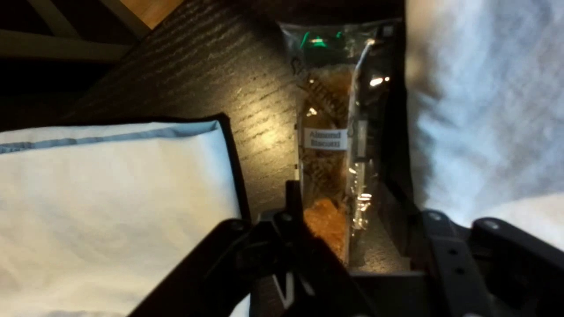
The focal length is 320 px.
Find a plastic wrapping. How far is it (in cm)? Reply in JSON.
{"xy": [339, 54], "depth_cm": 14.6}
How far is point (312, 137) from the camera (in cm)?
15.5
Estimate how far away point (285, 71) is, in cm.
17.0
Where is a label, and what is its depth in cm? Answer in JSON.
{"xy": [322, 139], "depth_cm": 15.4}
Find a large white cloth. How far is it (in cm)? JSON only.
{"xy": [114, 199], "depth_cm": 20.3}
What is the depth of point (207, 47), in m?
0.174
